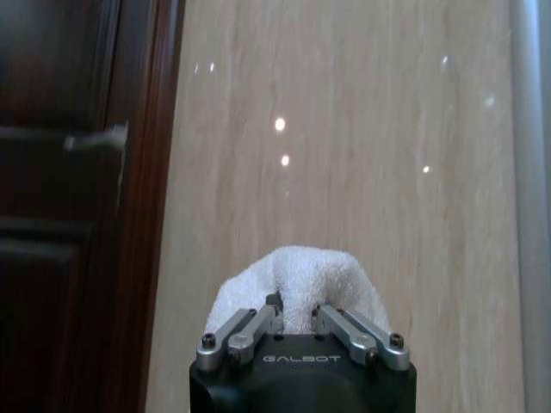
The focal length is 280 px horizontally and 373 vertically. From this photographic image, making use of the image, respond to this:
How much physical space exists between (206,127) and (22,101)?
0.405 m

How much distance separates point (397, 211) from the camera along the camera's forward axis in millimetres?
469

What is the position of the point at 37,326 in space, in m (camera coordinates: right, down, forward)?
(-0.458, 0.167, 0.524)

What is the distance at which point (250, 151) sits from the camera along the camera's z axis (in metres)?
0.502

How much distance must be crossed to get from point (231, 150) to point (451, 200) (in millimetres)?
383

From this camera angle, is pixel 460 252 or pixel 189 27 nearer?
pixel 460 252

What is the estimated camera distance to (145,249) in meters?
0.493

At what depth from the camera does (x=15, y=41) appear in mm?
587

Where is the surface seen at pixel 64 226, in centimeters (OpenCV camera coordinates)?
(-42.3, 2.6, 54.5)

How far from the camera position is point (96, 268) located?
1.737 feet

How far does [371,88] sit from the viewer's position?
499 mm

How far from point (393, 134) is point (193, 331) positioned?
0.426 m

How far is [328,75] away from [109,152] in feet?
1.434

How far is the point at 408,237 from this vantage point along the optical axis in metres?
0.462

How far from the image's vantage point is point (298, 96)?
0.508 meters

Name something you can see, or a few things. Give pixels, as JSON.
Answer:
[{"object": "towel", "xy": [297, 285]}]
